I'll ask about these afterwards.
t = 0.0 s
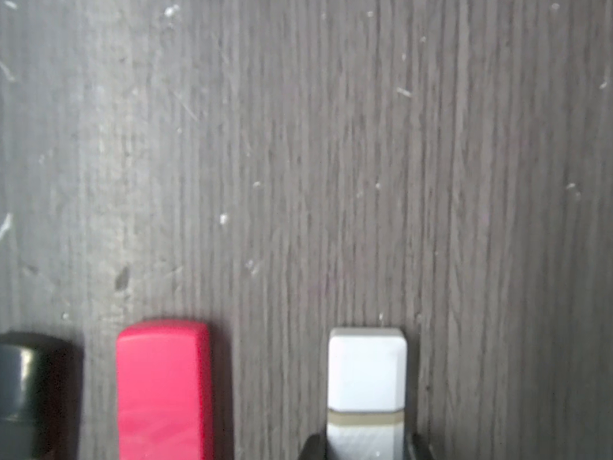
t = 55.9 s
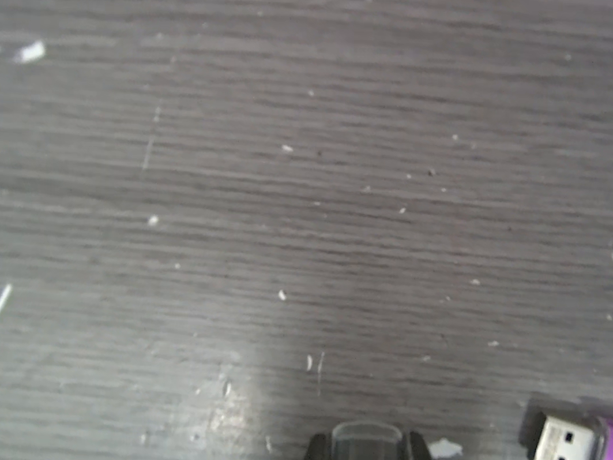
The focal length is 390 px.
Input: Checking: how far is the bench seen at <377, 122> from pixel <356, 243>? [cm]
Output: 2.7 cm
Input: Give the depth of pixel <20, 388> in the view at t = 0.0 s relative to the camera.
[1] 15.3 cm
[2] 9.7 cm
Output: [2] 9.7 cm
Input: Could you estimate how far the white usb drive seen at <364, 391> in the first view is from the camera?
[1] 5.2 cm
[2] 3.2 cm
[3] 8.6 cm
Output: [3] 8.6 cm
